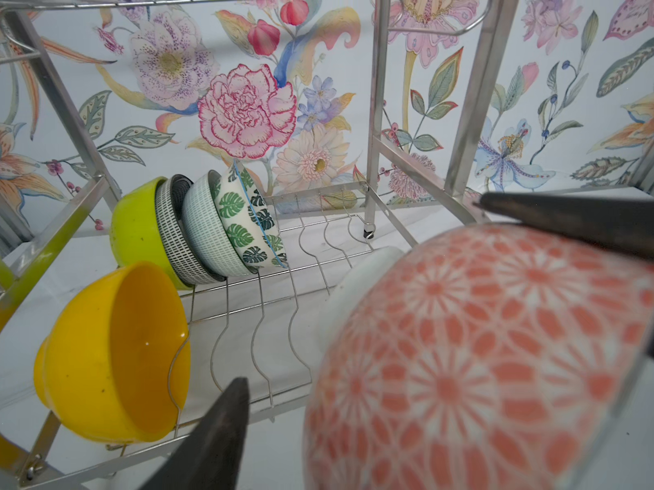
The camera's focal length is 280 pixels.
If the camera had to face the yellow bowl seen at 107,353 squarely, which way would it rotate, left or right?
left
Hit the dish rack seen at 11,466 sideways toward the nearest side edge of the frame. Which way is that, left or right?
left
